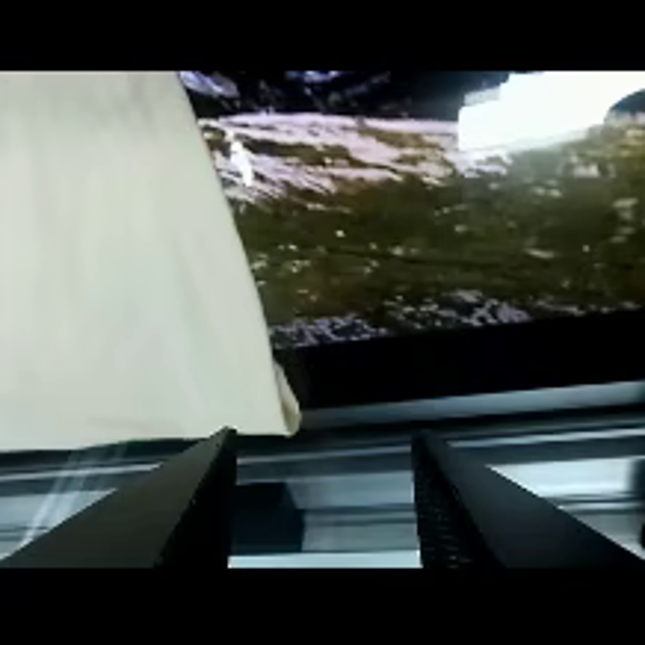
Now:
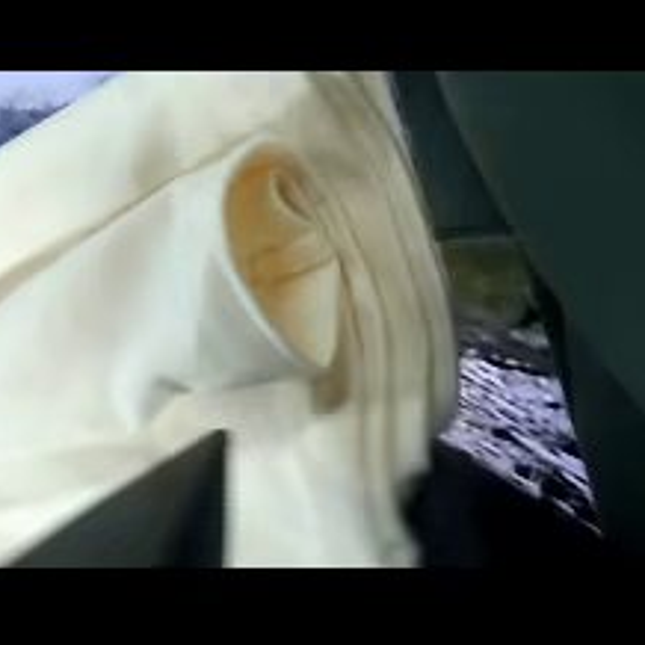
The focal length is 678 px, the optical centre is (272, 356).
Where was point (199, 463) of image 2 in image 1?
on the gripper
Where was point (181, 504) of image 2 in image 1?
on the gripper
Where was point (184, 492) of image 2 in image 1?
on the gripper
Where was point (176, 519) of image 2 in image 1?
on the gripper
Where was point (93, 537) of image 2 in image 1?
on the gripper
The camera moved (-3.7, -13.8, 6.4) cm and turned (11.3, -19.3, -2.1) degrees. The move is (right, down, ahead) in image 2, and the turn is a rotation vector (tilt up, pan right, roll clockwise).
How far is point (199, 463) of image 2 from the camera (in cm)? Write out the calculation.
Same point in image 1: it moves with the camera, so can't triangulate
Depth ≈ 14.5 cm
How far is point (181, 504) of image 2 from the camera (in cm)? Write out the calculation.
Same point in image 1: it moves with the camera, so can't triangulate
Depth ≈ 12.9 cm
